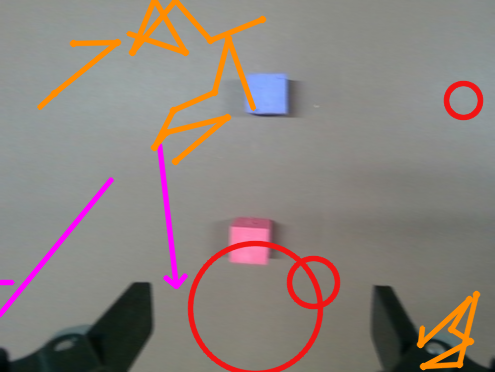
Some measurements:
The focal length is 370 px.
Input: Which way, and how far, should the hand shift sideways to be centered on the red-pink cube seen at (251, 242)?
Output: 45 mm left
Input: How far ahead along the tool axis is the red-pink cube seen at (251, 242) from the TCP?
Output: 418 mm
